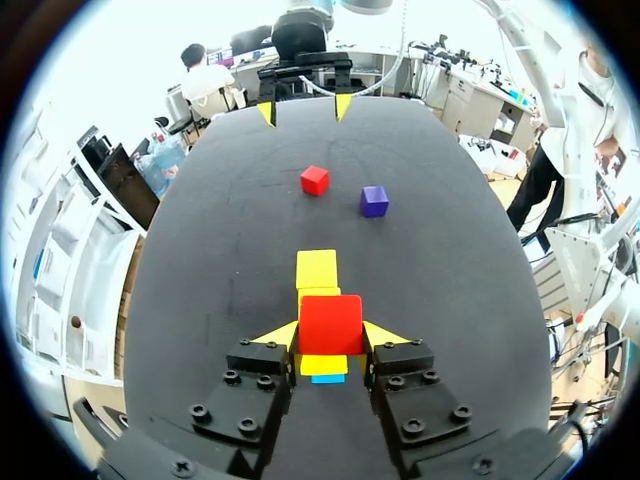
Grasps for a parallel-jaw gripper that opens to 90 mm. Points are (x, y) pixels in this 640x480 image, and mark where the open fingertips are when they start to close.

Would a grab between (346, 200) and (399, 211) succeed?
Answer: Yes

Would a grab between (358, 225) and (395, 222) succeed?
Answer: No

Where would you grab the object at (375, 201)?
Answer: [[354, 207], [390, 204]]

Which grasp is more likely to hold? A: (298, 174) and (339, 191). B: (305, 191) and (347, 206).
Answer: A

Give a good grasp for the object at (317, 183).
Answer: [[290, 182], [344, 186]]

